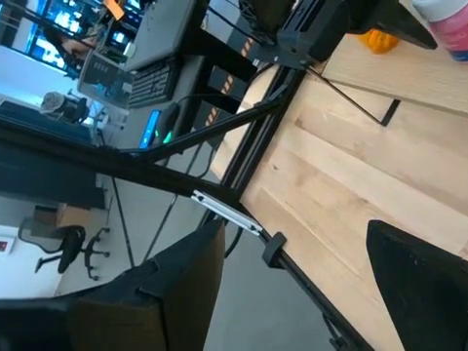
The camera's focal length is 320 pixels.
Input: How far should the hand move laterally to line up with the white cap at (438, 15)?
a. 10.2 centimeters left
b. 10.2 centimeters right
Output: b
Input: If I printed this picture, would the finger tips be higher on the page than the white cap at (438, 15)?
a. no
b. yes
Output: a
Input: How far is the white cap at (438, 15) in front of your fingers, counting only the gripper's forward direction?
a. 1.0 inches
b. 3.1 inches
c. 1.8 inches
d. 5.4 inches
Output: d
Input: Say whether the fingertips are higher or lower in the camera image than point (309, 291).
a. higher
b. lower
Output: a
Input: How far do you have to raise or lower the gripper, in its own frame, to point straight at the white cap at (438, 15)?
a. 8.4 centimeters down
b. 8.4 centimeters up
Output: b
